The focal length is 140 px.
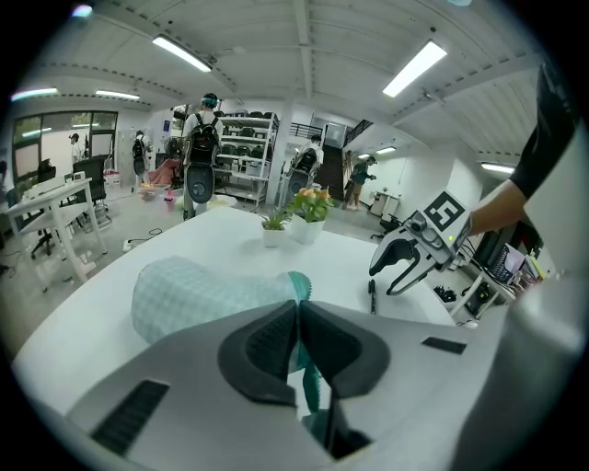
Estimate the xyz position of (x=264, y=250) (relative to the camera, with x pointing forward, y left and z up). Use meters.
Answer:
(0.302, 0.069, -0.035)

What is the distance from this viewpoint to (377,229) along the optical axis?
3.357m

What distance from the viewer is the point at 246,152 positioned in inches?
105.14

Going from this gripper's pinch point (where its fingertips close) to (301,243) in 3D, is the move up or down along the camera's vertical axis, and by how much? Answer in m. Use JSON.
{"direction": "up", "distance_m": 0.032}

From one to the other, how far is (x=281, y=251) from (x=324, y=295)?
138 mm

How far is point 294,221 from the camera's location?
367 mm

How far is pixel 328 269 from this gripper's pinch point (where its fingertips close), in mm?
191

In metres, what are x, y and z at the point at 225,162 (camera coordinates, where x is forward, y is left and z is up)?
(3.299, 1.928, 1.984)

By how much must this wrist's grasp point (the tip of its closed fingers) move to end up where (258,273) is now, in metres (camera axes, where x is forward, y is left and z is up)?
(0.125, 0.074, -0.015)

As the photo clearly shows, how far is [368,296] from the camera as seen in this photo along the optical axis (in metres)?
0.236

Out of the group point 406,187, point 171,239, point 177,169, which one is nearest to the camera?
point 171,239

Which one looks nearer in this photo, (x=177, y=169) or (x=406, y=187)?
(x=177, y=169)

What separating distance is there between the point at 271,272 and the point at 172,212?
257.6 cm

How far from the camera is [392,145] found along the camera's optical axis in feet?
11.898

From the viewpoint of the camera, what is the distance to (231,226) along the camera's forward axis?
0.362 meters

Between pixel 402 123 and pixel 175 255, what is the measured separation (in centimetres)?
425.3

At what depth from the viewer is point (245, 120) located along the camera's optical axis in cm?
233.3

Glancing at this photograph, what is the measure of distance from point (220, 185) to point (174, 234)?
3192mm

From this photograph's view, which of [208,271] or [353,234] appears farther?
[353,234]

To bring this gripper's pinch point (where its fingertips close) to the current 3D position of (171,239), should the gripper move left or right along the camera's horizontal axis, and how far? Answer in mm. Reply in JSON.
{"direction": "left", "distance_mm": 276}

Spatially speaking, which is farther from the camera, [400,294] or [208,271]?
[400,294]

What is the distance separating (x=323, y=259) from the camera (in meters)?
0.321

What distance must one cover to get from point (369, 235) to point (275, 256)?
3.159 m

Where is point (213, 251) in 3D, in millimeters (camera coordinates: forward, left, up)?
(254, 164, -33)

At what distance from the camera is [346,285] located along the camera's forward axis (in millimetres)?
255

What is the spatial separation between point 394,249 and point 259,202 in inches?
125.54

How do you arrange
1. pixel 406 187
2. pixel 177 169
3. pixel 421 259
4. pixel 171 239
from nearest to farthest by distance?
1. pixel 421 259
2. pixel 171 239
3. pixel 177 169
4. pixel 406 187
